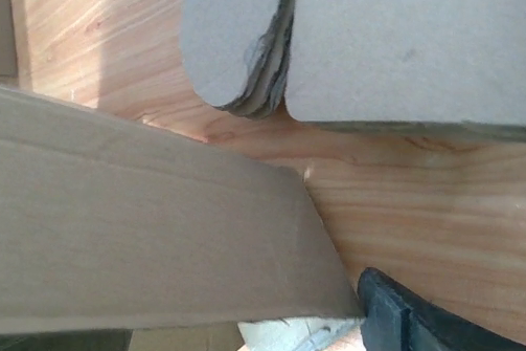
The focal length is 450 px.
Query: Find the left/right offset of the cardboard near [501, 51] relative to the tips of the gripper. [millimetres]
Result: right: 53
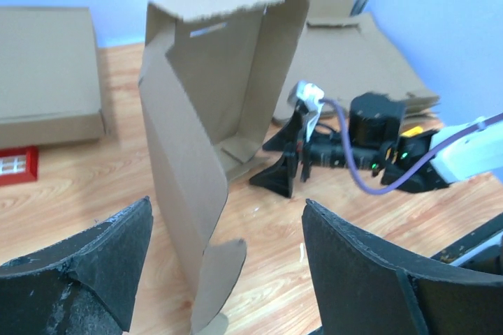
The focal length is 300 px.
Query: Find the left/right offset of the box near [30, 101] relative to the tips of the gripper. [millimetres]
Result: left: 288
